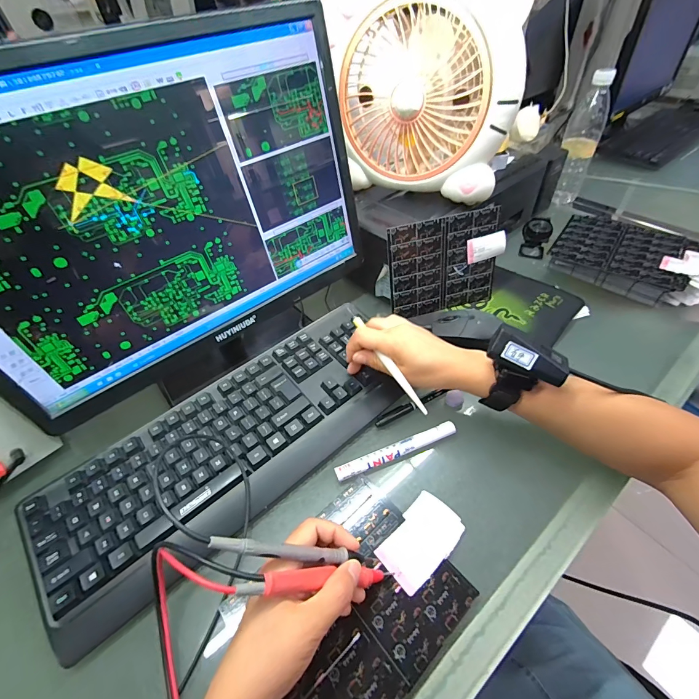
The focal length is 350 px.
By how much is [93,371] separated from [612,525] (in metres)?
1.338

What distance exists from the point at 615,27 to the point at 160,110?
1814 millimetres

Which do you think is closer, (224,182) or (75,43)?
(75,43)

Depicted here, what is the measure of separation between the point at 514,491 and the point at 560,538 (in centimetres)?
5.3

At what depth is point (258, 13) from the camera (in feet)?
1.062

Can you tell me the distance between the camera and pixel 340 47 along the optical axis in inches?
17.33

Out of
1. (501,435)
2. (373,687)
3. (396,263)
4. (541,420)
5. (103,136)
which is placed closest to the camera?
(373,687)

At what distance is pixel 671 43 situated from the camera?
1031 mm

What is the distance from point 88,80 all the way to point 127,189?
0.261 feet

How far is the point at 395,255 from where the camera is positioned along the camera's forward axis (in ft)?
1.581

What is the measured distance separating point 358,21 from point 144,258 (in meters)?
0.382

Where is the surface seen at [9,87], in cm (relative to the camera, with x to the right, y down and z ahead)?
(-24.8, -19.1, 25.3)

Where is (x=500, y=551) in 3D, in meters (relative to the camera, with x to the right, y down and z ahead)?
(0.140, 0.187, 0.322)

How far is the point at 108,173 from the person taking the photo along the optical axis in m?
0.307

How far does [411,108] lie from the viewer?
441 mm

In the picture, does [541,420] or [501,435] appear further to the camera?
[501,435]

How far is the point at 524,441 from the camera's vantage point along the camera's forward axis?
0.398 meters

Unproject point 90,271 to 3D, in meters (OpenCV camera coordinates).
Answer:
(-0.246, -0.074, 0.331)

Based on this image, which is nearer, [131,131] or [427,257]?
[131,131]

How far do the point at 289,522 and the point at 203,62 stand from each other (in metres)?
0.443

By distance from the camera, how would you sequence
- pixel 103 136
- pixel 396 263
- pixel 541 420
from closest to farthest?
pixel 103 136 < pixel 541 420 < pixel 396 263

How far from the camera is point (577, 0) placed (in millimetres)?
1351

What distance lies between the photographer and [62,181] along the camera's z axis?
0.958ft
